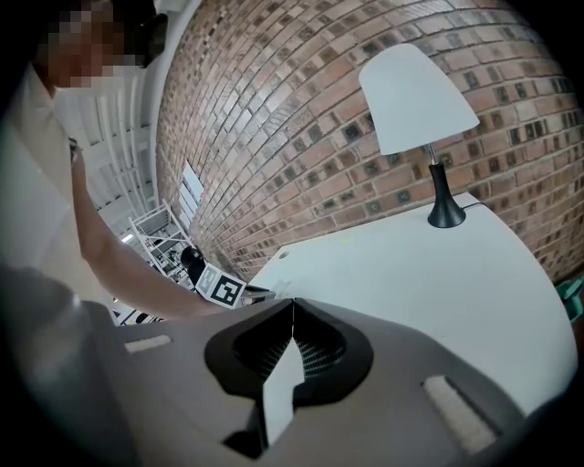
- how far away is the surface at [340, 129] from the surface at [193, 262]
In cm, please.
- ~136.8 cm
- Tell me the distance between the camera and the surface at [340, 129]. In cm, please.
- ~34.1 cm
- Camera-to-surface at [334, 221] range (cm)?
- ~52.2 cm
